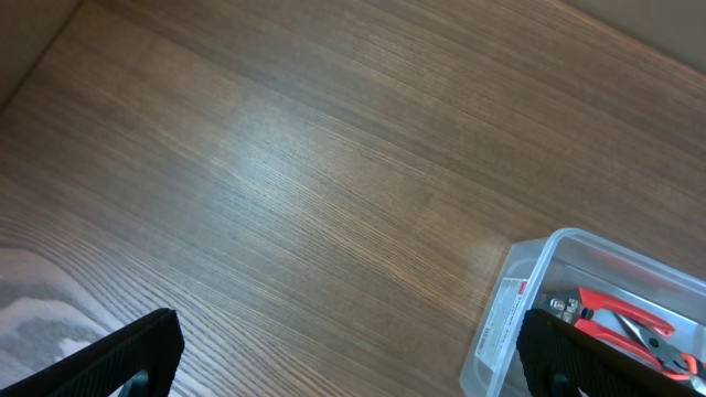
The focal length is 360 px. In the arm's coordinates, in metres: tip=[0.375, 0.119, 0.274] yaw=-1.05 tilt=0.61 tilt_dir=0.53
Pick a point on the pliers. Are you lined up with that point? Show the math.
Pliers: at (571, 304)
Spot straight below the gripper: (354, 272)
Offset right in the image: about 0.219 m
Offset up in the image: about -0.030 m
Image right, in the arm's axes = (cos(yaw), sin(yaw)) = (cos(-1.05), sin(-1.05)) = (0.498, -0.867)
Image up, in the arm's axes = (-sin(yaw), cos(yaw)) = (0.867, 0.498)
Move = offset right * image right + offset up * image up = 0.219 * (0.498, -0.867) + (-0.030) * (0.867, 0.498) = (0.083, -0.205) m
New position = tip + move = (0.375, 0.119) + (0.083, -0.205) = (0.458, -0.086) m
Distance to move = sqrt(0.083^2 + (-0.205)^2) = 0.221 m
Lined up (within 0.02 m)? 0.221 >= 0.02, so no
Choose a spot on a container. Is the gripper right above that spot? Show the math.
Container: at (567, 260)
Spot straight below the gripper: (354, 272)
Offset right in the image: about 0.224 m
Offset up in the image: about 0.013 m
Image right, in the arm's axes = (cos(yaw), sin(yaw)) = (cos(-1.05), sin(-1.05)) = (0.498, -0.867)
Image up, in the arm's axes = (-sin(yaw), cos(yaw)) = (0.867, 0.498)
Move = offset right * image right + offset up * image up = 0.224 * (0.498, -0.867) + 0.013 * (0.867, 0.498) = (0.123, -0.188) m
New position = tip + move = (0.375, 0.119) + (0.123, -0.188) = (0.498, -0.069) m
Distance to move = sqrt(0.123^2 + (-0.188)^2) = 0.225 m
Lined up (within 0.02 m)? 0.225 >= 0.02, so no
